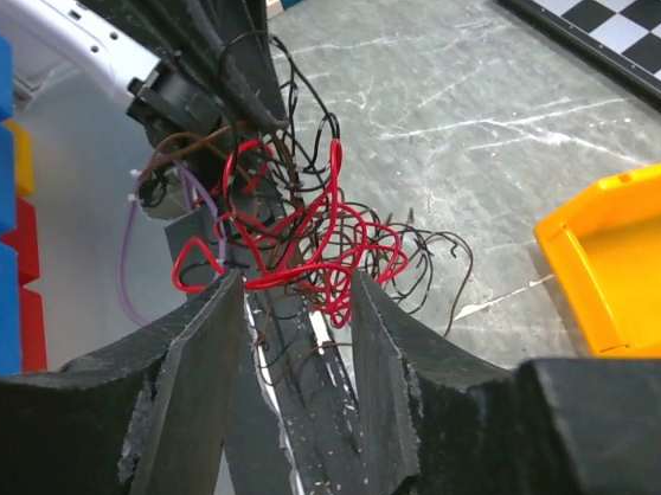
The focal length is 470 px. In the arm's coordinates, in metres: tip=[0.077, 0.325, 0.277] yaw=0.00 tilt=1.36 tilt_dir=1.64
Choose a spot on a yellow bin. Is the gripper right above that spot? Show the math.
Yellow bin: pixel (613, 243)
Spot straight below the gripper: (398, 389)
Error right in the image ≈ 0.182 m
Error up in the image ≈ 0.108 m
Image right, in the arm's axes = (cos(yaw), sin(yaw)) = (cos(0.00), sin(0.00)) = (1.000, 0.000)
Image up, in the arm's axes = (-sin(yaw), cos(yaw)) = (0.000, 1.000)
Move = error right * image right + error up * image up = 0.182 * (1.000, 0.000) + 0.108 * (0.000, 1.000) = (0.182, 0.108) m
Target = tip + move = (0.077, 0.325) + (0.182, 0.108) = (0.259, 0.433) m
Distance to move = sqrt(0.182^2 + 0.108^2) = 0.212 m
Lined up (within 0.02 m)? 0.212 >= 0.02, so no
